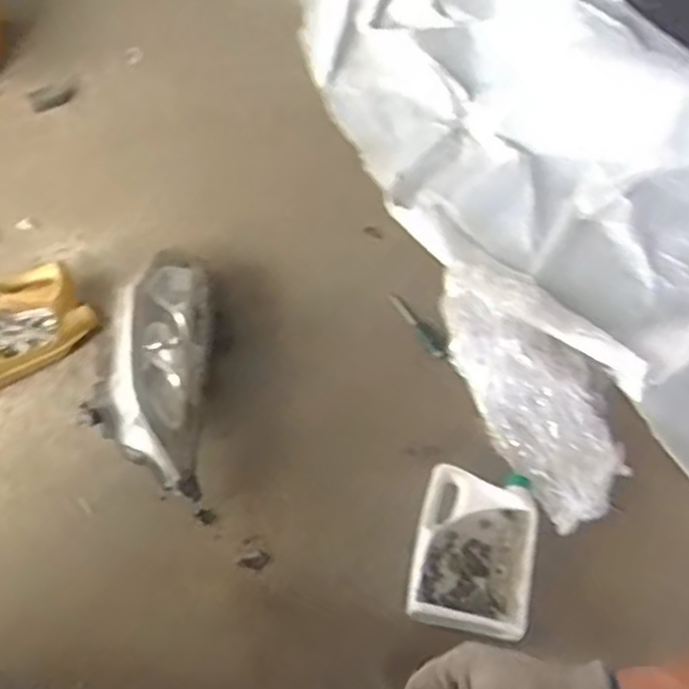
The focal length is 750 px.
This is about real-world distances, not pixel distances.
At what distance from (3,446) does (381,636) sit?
0.874m

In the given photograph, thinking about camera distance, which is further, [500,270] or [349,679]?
[500,270]

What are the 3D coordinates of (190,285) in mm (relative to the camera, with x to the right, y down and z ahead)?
(-316, -118, 1566)

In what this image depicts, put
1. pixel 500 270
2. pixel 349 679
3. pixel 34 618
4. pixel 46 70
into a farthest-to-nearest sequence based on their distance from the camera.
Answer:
pixel 46 70, pixel 500 270, pixel 34 618, pixel 349 679

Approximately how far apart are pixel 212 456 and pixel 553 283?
0.904 meters

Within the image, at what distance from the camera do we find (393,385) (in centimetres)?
160.6

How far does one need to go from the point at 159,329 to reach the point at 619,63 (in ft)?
4.166

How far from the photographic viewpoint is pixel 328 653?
1.291 metres

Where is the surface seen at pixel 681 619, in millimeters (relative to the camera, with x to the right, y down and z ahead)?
(762, 622, 1613)

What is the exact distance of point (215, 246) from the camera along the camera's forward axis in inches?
73.67

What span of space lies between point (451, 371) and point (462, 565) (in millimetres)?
413

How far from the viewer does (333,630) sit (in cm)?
132.7

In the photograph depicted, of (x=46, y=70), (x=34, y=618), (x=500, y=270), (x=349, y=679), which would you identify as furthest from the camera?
(x=46, y=70)

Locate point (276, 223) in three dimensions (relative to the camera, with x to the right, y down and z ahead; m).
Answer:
(-0.166, -0.294, 1.881)

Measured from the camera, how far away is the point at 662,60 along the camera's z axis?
1.759 meters

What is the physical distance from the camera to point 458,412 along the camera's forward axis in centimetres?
156.0

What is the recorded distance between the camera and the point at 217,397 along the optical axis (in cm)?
150.9

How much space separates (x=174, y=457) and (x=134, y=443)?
0.080 metres

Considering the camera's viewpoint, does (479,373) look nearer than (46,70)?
Yes

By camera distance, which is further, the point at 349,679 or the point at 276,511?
the point at 276,511

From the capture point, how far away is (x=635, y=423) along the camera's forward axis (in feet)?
4.922

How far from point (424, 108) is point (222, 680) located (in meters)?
1.448

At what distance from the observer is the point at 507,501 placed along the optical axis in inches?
54.76
